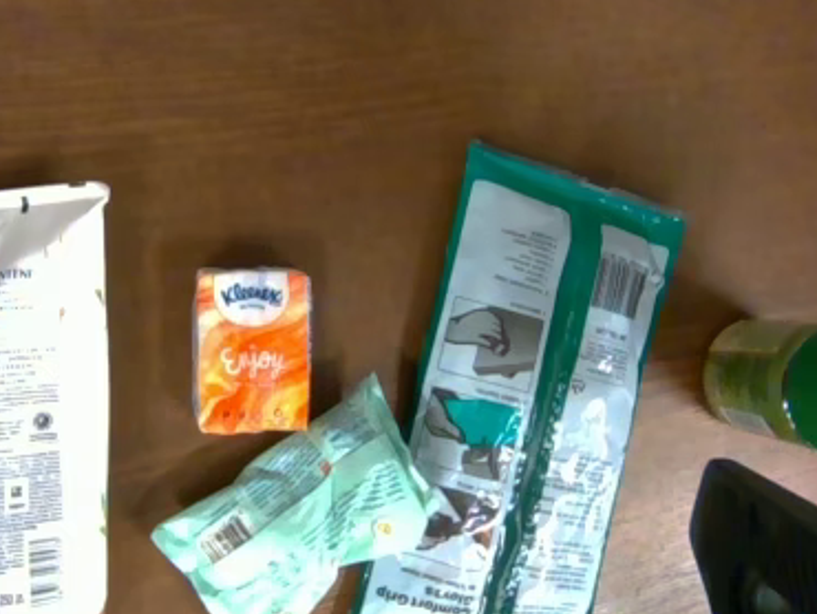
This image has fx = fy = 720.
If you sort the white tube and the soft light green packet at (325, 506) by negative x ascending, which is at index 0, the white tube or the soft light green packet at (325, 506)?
The soft light green packet.
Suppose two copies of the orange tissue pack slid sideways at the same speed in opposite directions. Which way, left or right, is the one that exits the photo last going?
Right.
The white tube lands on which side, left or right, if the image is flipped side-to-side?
Right.
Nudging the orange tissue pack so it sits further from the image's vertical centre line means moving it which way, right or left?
Left.
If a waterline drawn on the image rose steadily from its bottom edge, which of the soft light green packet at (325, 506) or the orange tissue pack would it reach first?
The soft light green packet.
